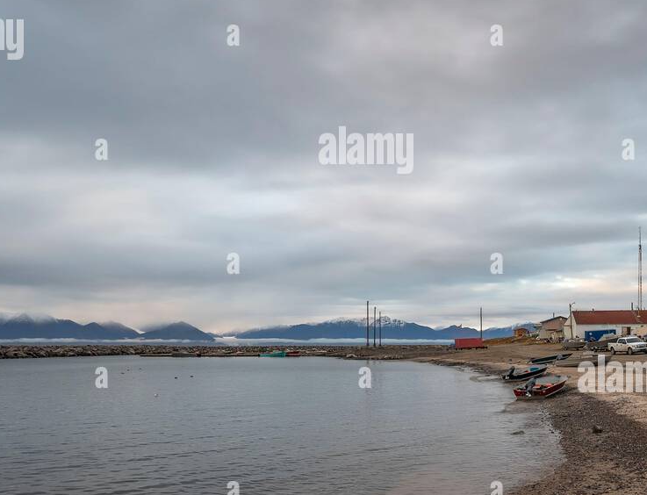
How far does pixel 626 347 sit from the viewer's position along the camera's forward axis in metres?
76.7

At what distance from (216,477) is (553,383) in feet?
110

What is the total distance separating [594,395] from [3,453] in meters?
38.8

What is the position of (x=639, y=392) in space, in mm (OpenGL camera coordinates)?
(22716, -10295, -44602)

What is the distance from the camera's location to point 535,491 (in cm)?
2107

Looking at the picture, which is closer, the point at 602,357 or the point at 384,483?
the point at 384,483

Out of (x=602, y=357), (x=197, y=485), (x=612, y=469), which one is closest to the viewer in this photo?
(x=612, y=469)

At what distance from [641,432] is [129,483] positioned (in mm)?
22708

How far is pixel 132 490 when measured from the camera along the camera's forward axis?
26.7 metres

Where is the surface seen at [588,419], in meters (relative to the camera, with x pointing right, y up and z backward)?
(15.39, -9.81, -36.32)

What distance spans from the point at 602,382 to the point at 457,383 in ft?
74.8

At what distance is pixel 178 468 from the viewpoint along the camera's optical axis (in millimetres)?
31281

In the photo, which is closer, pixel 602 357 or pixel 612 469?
pixel 612 469

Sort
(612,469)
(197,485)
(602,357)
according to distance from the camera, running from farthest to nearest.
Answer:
(602,357) → (197,485) → (612,469)

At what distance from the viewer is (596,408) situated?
130 ft

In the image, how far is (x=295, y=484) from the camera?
2638cm

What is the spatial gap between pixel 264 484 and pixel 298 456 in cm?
630

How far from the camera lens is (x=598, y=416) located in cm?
3637

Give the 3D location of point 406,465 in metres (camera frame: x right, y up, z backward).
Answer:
(3.80, -9.70, -29.06)

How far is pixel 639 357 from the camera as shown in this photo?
68.2 meters

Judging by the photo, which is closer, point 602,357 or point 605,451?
point 605,451

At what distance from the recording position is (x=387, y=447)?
1359 inches

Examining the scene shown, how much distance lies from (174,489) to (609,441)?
61.5 ft
